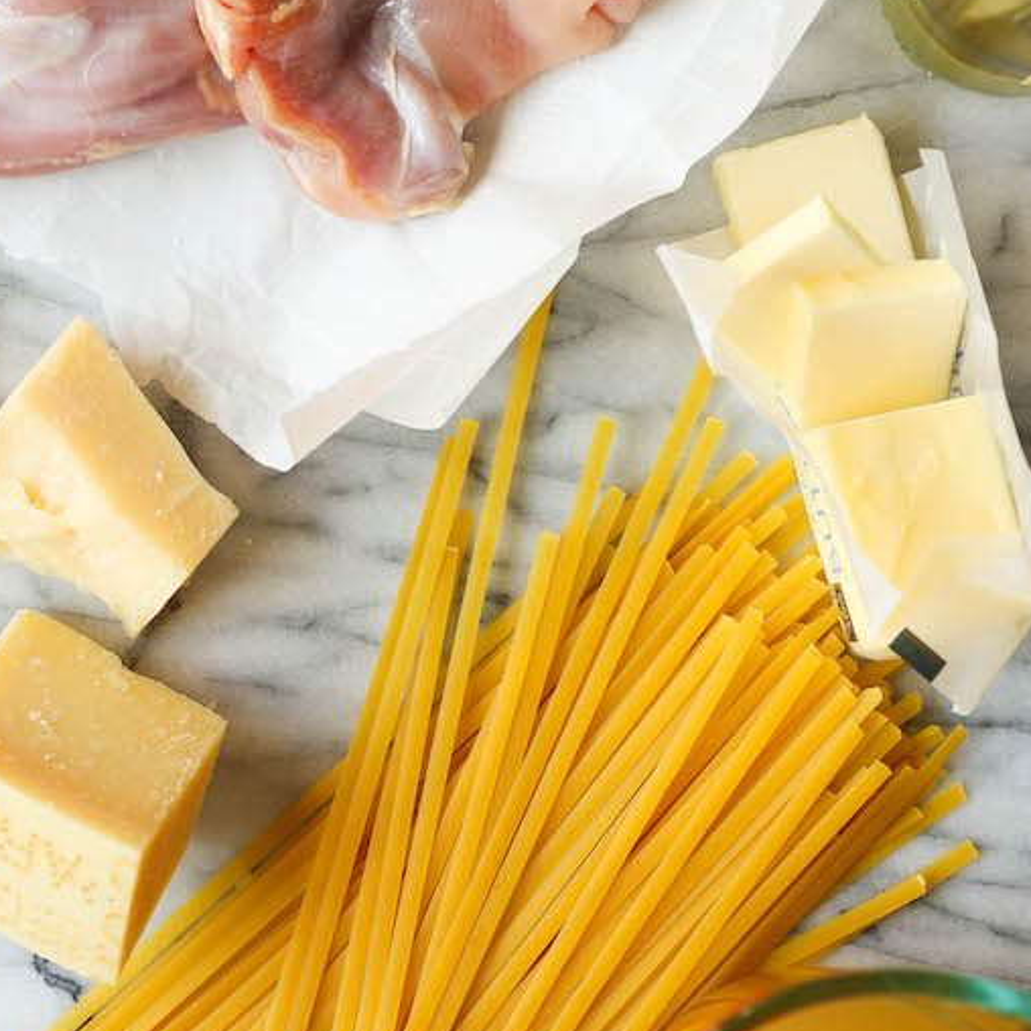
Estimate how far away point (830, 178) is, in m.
0.757
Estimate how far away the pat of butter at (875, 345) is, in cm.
74.4
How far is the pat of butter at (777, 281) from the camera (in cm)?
74.8
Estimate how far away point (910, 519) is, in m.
0.737
